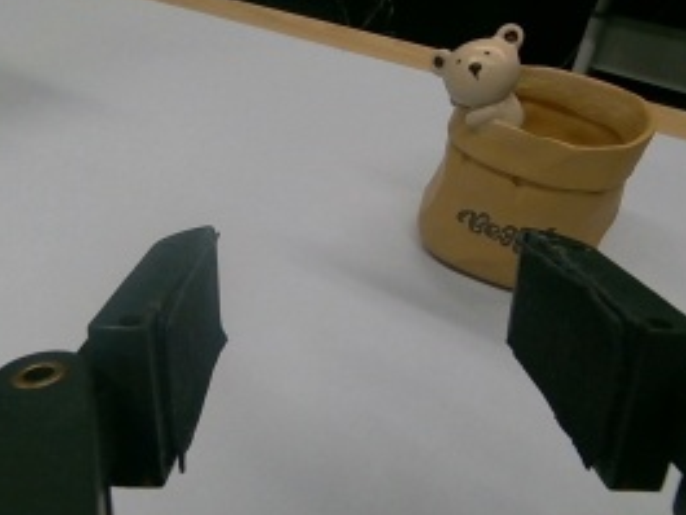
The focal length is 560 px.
how far away is the spot at pixel (645, 498) from the camera in this shot
=> Approximately 18.8 centimetres.
Which is the more faraway one, the spot at pixel (190, 107) or the tan bear pot seen at (531, 172)?
=> The spot at pixel (190, 107).
i need the depth for the spot at pixel (601, 32)
=> Approximately 152.5 centimetres.
Okay, the spot at pixel (617, 71) versus the spot at pixel (122, 86): which one's closer to the camera?
=> The spot at pixel (122, 86).
how far between the spot at pixel (298, 293) and the spot at pixel (190, 107)
=> Approximately 19.5 centimetres.
How far off is the spot at pixel (298, 293) from whoever took this picture?
=> Approximately 25.1 centimetres.
What's the camera's distance to the spot at pixel (410, 345)?
=> Approximately 23.2 centimetres.
Estimate the distance that separates the spot at pixel (122, 86) and the tan bear pot seen at (531, 172).
=> Approximately 31.1 centimetres.
